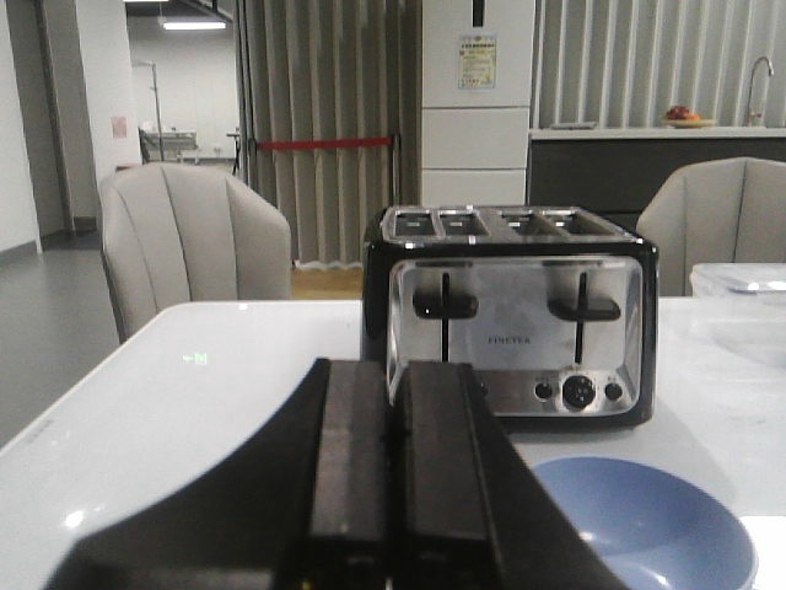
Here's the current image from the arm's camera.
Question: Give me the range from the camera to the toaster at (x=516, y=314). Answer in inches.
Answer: 20.2in.

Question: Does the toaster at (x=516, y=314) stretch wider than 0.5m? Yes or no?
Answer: No.

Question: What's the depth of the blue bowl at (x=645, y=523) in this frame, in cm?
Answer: 38.9cm.

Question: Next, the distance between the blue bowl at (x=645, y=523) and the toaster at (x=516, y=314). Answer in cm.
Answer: 18.4cm.

